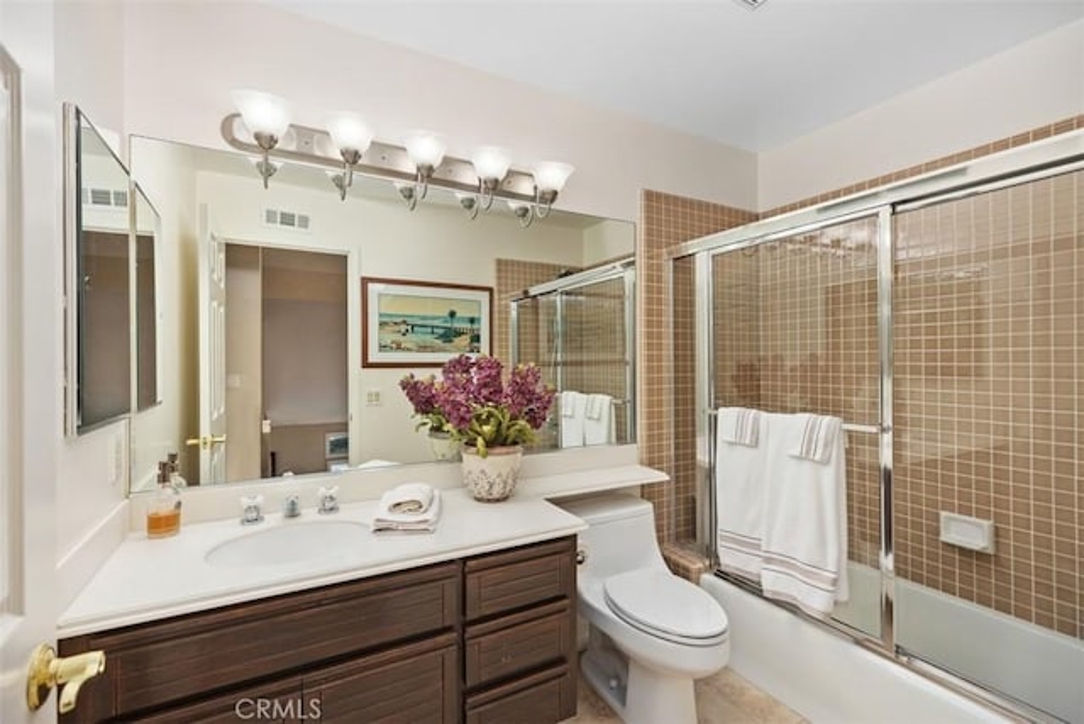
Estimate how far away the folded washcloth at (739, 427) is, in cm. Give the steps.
Opposite edges: (716, 427), (759, 427)
True size ≈ 18.2 cm
Size in pixels = 759 - 716 = 43 px
Focal length ≈ 480 px
Distance from the camera = focal length × true size / size in pixels = 480 × 18.2 / 43 = 203.2 cm
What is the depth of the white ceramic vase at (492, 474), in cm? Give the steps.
Opposite edges: (461, 468), (520, 468)
True size ≈ 21.5 cm
Size in pixels = 520 - 461 = 59 px
Distance from the camera = focal length × true size / size in pixels = 480 × 21.5 / 59 = 174.9 cm
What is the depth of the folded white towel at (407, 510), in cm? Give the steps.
Opposite edges: (376, 508), (441, 508)
True size ≈ 19.1 cm
Size in pixels = 441 - 376 = 65 px
Distance from the camera = focal length × true size / size in pixels = 480 × 19.1 / 65 = 141.0 cm
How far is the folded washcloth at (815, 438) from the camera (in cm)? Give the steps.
Opposite edges: (794, 416), (842, 425)
True size ≈ 17.6 cm
Size in pixels = √((842 - 794)² + (425 - 416)²) = 49 px
Distance from the camera = focal length × true size / size in pixels = 480 × 17.6 / 49 = 172.4 cm
